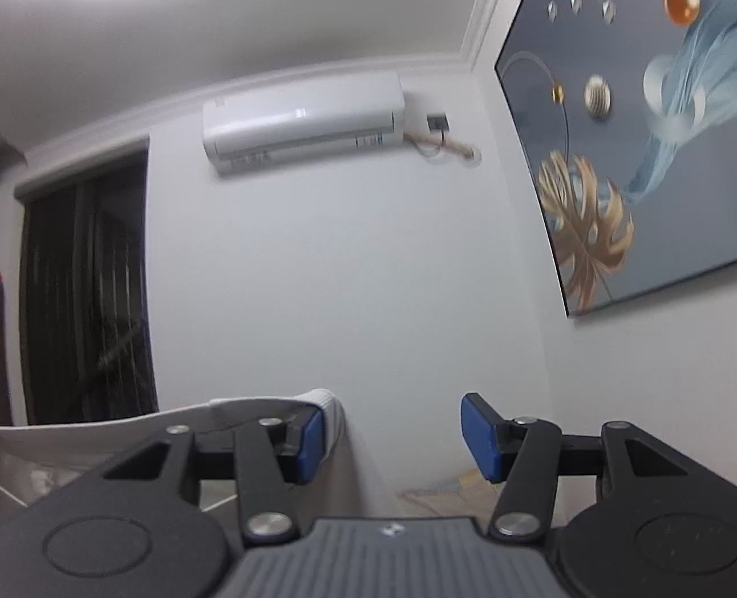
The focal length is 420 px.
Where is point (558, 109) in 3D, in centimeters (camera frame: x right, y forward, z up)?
(55.3, 107.5, 56.5)

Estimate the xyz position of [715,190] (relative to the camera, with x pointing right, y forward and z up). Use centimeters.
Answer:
(62.6, 56.2, 20.1)

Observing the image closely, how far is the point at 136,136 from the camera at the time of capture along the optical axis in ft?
5.478

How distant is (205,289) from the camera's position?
158.4 cm

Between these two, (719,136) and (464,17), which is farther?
(464,17)

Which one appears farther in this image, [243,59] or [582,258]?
[243,59]

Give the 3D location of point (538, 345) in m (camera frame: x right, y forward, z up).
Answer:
(0.657, 1.549, -0.179)

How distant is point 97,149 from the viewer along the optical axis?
165.5 centimetres

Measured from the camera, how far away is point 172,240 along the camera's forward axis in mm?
1615

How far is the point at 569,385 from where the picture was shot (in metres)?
1.341

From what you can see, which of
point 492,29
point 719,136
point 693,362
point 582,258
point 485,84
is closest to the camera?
point 719,136

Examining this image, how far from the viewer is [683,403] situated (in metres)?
0.750

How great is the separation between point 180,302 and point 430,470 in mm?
1153

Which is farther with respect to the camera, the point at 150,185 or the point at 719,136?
the point at 150,185

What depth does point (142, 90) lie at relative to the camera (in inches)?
60.57

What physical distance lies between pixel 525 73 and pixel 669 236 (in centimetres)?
80.9

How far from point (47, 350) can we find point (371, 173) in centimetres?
176.1

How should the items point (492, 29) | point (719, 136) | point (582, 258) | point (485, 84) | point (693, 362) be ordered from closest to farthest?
1. point (719, 136)
2. point (693, 362)
3. point (582, 258)
4. point (492, 29)
5. point (485, 84)

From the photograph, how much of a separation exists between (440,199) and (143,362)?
1.406 meters

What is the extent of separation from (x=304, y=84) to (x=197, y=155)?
1.839 feet

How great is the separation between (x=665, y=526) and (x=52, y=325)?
89.10 inches

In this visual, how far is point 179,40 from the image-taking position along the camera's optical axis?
132.2 centimetres

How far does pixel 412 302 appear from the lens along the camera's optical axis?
5.181ft
